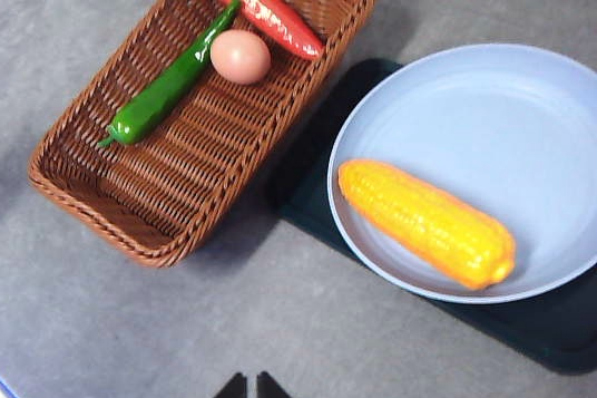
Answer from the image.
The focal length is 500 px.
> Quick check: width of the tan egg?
approx. 2.1 in
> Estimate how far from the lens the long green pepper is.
approx. 18.0 in
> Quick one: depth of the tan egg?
approx. 17.0 in
